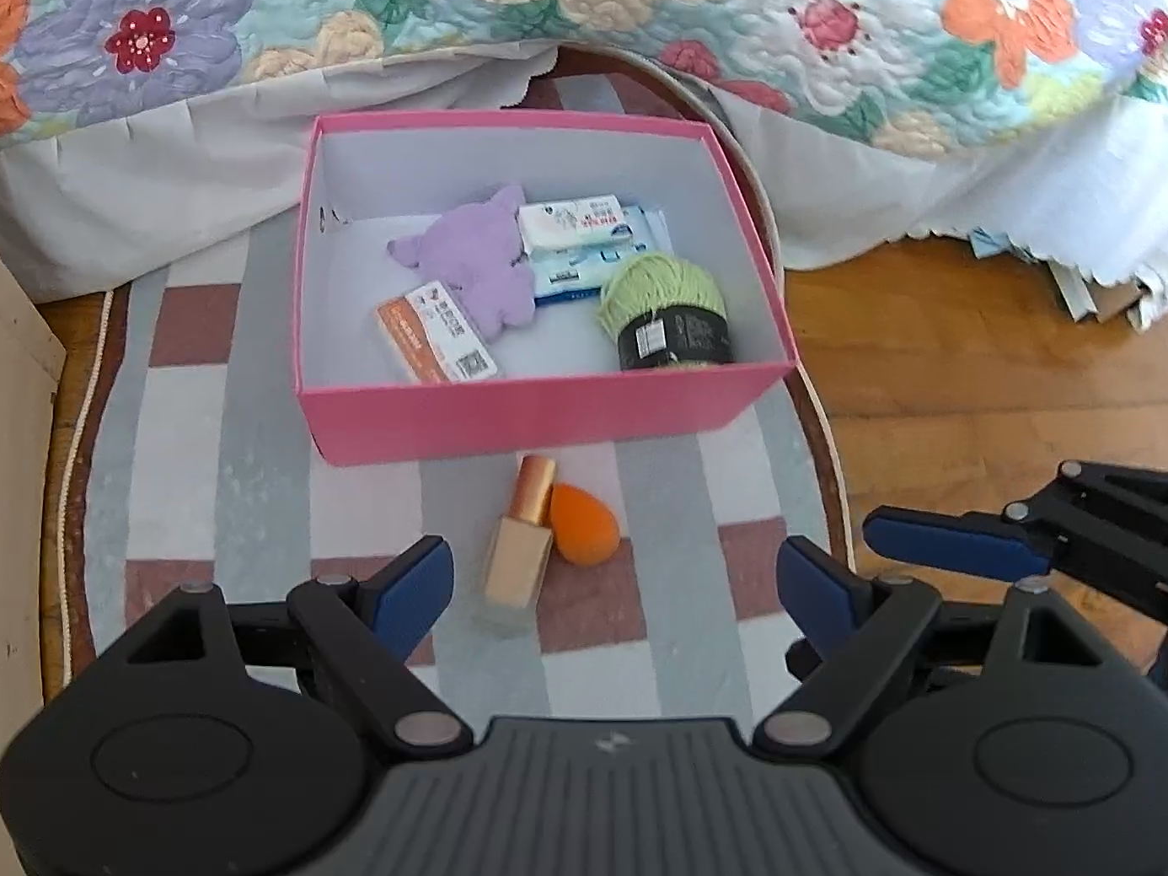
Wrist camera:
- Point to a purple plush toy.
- (477, 260)
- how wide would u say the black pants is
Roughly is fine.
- This photo doesn't show any black pants.
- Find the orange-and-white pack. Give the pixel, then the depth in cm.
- (435, 335), 38 cm
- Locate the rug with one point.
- (182, 470)
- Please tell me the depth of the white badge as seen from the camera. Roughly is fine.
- This photo doesn't show any white badge.
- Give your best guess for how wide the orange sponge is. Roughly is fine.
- about 4 cm
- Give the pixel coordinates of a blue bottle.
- I don't see the blue bottle anywhere in the frame.
